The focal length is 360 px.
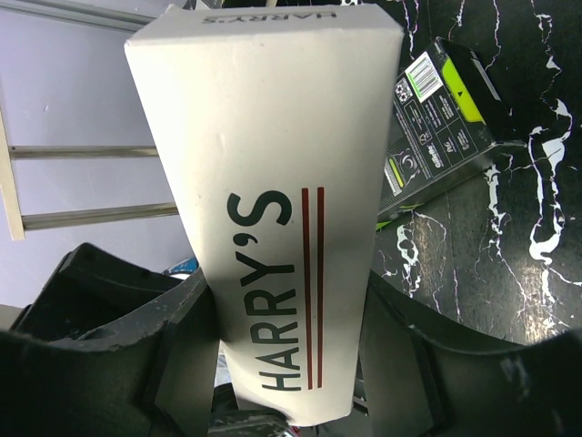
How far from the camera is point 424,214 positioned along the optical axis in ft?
1.175

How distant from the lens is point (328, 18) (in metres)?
0.072

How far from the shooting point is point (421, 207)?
0.360m

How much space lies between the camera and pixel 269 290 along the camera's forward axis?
0.341 ft

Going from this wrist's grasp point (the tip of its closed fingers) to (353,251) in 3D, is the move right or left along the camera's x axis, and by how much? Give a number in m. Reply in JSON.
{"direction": "right", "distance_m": 0.018}

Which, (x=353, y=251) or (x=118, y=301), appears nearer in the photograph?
(x=353, y=251)

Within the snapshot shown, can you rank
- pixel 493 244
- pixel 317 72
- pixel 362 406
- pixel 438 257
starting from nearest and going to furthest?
1. pixel 317 72
2. pixel 493 244
3. pixel 438 257
4. pixel 362 406

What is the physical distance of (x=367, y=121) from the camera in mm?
77

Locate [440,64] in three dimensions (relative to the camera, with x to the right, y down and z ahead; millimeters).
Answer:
(111, -120, 269)

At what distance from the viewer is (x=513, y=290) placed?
29.8 centimetres

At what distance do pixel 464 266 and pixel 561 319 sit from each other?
0.083 m

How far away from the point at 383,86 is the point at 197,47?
0.037 m

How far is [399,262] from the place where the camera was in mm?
391

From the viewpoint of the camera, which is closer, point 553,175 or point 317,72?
point 317,72

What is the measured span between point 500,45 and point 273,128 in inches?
11.61

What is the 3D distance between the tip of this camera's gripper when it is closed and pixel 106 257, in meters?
0.125

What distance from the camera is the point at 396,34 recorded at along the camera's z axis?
0.220ft

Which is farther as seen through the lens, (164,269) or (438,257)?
(164,269)

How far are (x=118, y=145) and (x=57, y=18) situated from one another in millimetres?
261

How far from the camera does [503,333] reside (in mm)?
309

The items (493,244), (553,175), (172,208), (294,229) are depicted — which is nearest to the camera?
(294,229)

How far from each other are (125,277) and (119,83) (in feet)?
2.321

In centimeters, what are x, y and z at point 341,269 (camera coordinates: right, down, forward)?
(1.3, 1.3, 10.2)

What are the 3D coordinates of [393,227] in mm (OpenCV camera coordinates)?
(108, 5, 391)

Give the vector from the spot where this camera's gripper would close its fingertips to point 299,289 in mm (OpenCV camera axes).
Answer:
(3, 0, -45)

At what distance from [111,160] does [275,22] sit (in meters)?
0.773

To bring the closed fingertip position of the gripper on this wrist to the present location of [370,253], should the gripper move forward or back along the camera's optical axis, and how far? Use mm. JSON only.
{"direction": "back", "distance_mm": 47}
